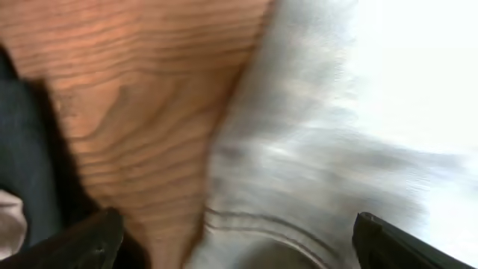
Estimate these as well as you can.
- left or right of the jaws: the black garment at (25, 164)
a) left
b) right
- a) left
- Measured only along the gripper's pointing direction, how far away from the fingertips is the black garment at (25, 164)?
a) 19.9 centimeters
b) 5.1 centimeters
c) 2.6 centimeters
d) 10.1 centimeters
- c) 2.6 centimeters
